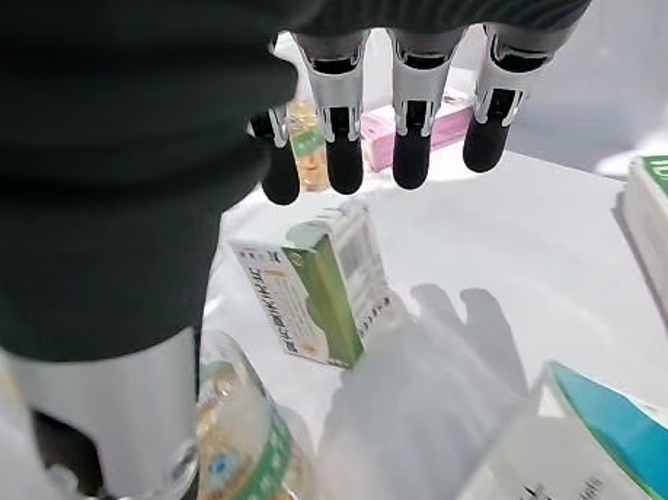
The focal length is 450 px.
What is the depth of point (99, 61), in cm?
4.2
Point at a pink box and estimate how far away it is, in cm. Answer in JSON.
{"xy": [454, 117], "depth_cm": 38.1}
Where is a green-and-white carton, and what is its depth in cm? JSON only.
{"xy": [309, 255], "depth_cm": 16.8}
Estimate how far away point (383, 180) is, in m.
0.343
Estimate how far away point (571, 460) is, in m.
0.118
